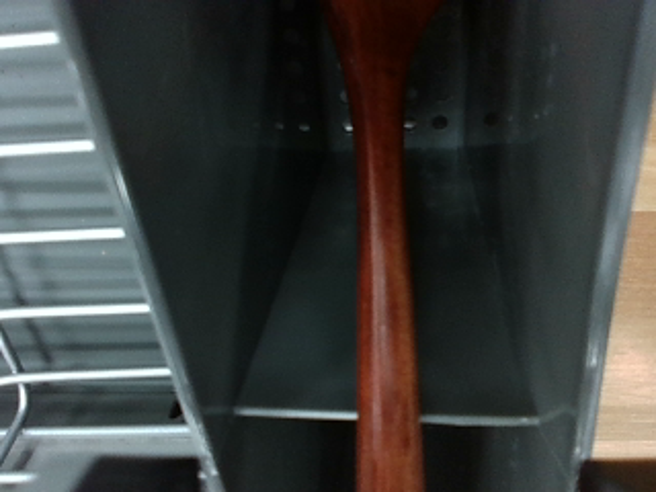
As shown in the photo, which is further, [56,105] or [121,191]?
[56,105]

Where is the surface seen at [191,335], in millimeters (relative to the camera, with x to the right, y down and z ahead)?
(-20, 12, 85)

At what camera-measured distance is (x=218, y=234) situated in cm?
9.4

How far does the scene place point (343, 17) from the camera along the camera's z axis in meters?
0.10

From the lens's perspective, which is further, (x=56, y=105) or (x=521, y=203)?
(x=56, y=105)

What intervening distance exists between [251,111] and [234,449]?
0.06 metres

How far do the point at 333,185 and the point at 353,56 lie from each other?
5.6 cm

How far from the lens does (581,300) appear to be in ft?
0.24

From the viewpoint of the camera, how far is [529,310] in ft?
0.32

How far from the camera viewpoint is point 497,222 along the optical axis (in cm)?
12.2

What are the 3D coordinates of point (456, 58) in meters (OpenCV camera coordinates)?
(0.029, -0.046, 0.157)

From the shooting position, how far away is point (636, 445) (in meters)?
0.32

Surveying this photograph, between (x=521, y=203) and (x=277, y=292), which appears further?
(x=277, y=292)

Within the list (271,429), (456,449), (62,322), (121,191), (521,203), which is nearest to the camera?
(121,191)

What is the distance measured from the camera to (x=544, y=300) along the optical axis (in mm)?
89

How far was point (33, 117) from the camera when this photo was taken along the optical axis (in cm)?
19.6

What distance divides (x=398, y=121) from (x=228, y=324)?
1.71 inches

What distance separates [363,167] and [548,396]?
0.147ft

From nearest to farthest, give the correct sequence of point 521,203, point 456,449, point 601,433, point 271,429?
point 521,203 → point 271,429 → point 456,449 → point 601,433

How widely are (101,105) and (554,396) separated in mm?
68

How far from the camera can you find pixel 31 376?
0.774ft

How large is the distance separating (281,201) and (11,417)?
18.3cm

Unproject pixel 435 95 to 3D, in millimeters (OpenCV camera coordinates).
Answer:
(25, -39, 162)
